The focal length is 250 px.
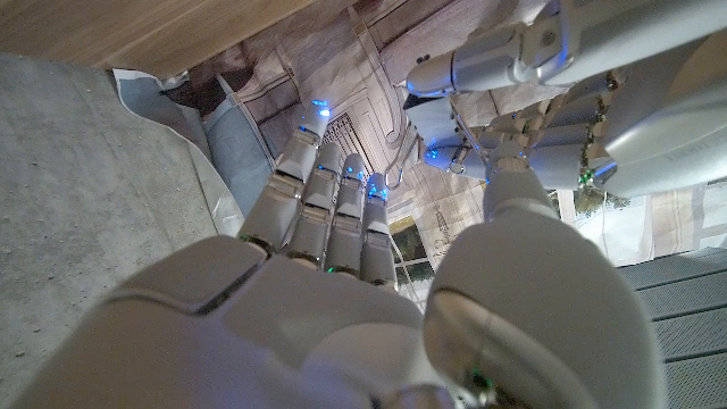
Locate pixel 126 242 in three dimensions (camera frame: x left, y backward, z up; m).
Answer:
(0.462, -0.483, -0.052)

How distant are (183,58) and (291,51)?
247 millimetres

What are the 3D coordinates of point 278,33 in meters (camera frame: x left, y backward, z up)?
(0.205, -0.581, 0.382)

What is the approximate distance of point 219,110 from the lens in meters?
0.635

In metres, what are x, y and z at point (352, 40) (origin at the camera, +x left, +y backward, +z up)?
(0.033, -0.542, 0.343)

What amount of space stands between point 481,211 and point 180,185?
735mm

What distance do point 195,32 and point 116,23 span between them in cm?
12.7

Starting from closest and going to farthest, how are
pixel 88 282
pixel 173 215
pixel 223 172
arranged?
1. pixel 88 282
2. pixel 173 215
3. pixel 223 172

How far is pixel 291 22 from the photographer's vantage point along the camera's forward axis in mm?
573

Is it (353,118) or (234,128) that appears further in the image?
(234,128)

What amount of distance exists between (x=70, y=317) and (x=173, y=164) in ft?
1.157

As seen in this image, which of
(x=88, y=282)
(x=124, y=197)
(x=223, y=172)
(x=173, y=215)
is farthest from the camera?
(x=223, y=172)

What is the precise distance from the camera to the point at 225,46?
59.8 centimetres

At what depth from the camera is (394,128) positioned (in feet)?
2.020

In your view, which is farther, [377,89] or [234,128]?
[234,128]

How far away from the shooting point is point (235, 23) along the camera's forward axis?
525mm

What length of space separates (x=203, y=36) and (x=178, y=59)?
0.098 meters

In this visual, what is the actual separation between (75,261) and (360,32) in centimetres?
63.7

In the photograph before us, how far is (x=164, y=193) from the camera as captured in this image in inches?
22.89

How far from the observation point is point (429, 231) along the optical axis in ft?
2.216

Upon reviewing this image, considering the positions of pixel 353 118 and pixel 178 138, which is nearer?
pixel 353 118

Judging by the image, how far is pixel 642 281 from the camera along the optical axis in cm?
141.5

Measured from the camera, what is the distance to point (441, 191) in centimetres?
62.9
